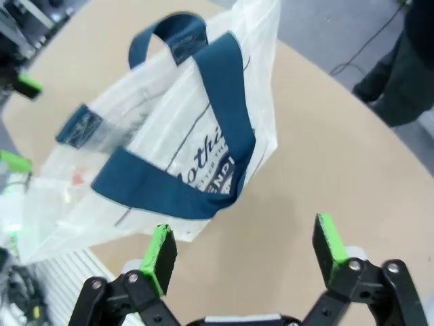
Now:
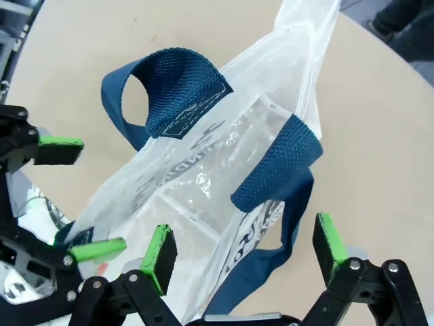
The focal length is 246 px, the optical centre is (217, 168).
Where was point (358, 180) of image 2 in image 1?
[306, 187]
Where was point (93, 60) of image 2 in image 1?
[105, 64]
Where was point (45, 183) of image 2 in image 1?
[33, 157]
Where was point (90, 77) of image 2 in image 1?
[100, 76]
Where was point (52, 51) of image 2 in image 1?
[73, 51]
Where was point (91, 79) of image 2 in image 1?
[101, 78]
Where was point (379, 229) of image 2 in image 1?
hidden
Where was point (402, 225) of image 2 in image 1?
[351, 236]
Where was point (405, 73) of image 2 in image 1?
[353, 105]
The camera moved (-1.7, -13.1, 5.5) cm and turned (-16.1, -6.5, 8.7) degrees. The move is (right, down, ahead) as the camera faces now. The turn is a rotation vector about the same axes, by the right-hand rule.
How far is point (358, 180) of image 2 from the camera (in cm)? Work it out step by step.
Match in image 1: (306, 187)
Lens distortion: too large to triangulate
Estimated depth ≈ 34.7 cm
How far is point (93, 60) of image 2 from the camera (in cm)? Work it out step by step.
Match in image 1: (105, 64)
Lens distortion: too large to triangulate
Estimated depth ≈ 37.8 cm
